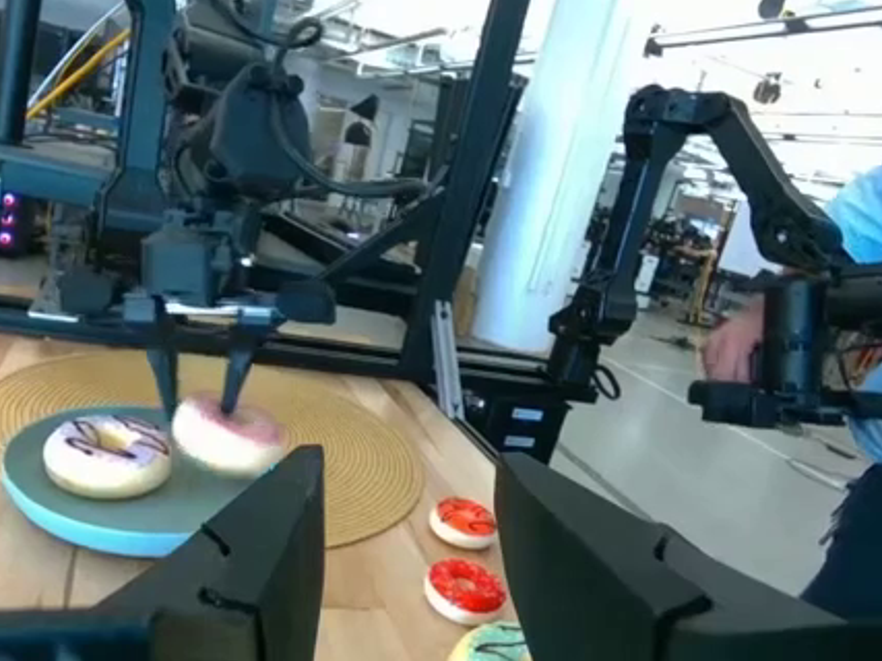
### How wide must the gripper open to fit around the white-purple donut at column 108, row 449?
0.064 meters

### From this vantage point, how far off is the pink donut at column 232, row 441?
0.404 meters

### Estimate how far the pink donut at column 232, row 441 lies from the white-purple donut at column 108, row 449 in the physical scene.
0.071 meters

